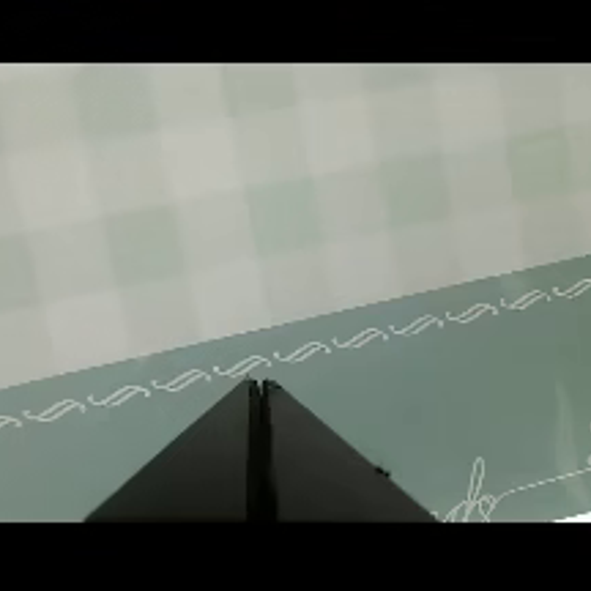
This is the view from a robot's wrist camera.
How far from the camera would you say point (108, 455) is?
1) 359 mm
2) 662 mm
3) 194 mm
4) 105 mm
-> 1) 359 mm
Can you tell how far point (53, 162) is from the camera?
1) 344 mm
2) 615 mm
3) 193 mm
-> 1) 344 mm
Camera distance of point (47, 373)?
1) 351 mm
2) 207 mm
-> 1) 351 mm
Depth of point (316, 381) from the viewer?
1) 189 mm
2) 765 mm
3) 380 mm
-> 3) 380 mm
